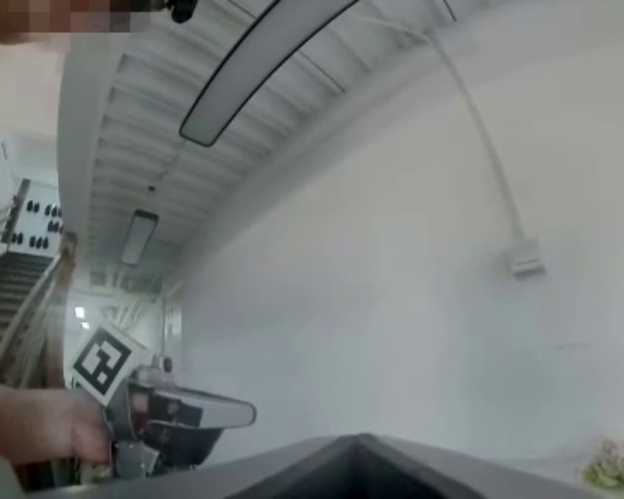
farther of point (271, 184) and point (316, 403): Point (271, 184)
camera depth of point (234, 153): 2.01 metres
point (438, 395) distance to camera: 0.66 metres
